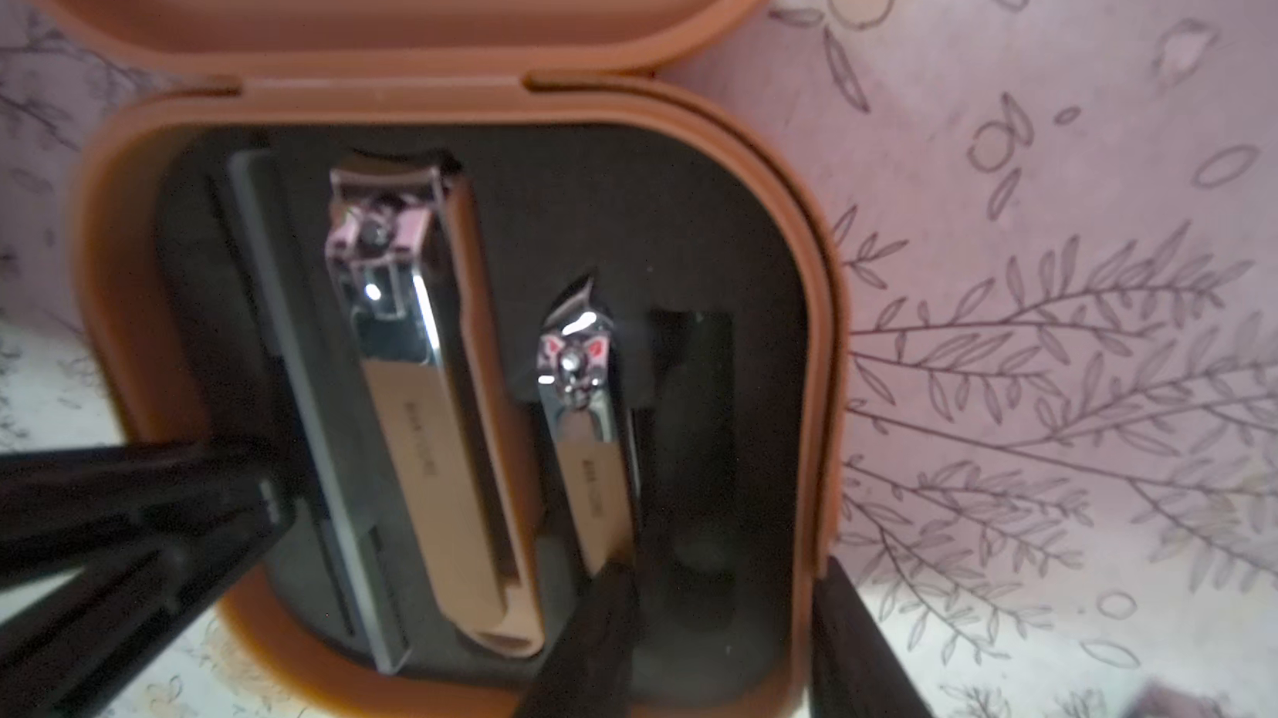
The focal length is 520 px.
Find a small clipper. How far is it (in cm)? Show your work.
Location: (577, 394)
Endpoints: (549, 431), (621, 421)
Span in pixels = sqrt((621 - 549)^2 + (431 - 421)^2) = 73 px
True span ≈ 1.1 cm
Distance from the camera = focal length * true span / span in pixels = 520 * 1.1 / 73 = 7.8 cm
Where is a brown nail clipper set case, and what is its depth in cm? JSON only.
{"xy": [412, 8], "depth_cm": 7.0}
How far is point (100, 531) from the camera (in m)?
0.070
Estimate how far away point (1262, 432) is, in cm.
8.2
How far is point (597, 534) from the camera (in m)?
0.086
